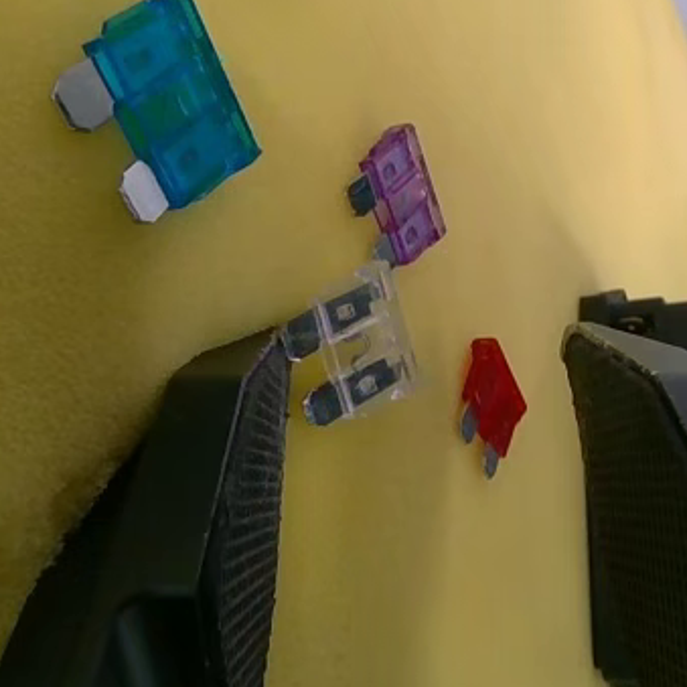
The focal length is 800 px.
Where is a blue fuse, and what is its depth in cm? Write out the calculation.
Position in the image: (150, 75)
Endpoints: (109, 21), (197, 196)
Size in the image = √((197 − 109)² + (196 − 21)²) = 196 px
True size ≈ 1.9 cm
Depth = focal length × true size / size in the image = 800 × 1.9 / 196 = 7.8 cm
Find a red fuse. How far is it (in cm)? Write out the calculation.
Position in the image: (493, 396)
Endpoints: (489, 477), (497, 343)
Size in the image = √((497 − 489)² + (477 − 343)²) = 134 px
True size ≈ 2.4 cm
Depth = focal length × true size / size in the image = 800 × 2.4 / 134 = 14.3 cm
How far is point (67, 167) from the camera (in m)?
0.073
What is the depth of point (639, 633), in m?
0.074
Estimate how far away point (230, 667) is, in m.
0.062
